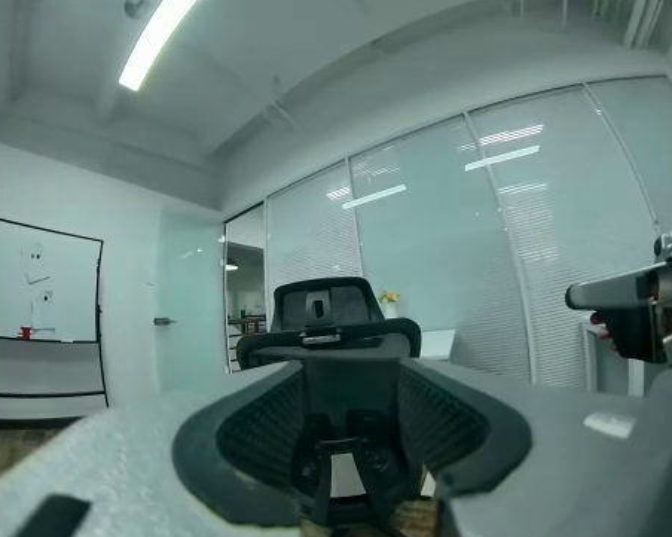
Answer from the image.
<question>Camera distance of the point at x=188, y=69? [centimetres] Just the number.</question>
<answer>153</answer>
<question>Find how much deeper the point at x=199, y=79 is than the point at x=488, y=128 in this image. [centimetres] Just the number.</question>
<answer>43</answer>
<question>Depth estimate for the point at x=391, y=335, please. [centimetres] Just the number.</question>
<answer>57</answer>
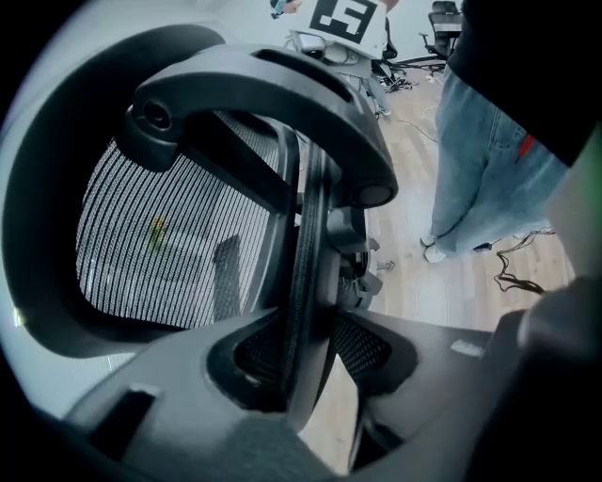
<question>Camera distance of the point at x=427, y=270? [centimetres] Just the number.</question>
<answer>73</answer>
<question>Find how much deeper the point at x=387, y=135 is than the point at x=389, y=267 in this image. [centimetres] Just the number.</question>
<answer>25</answer>
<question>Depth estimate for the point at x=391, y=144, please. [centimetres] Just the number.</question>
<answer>109</answer>
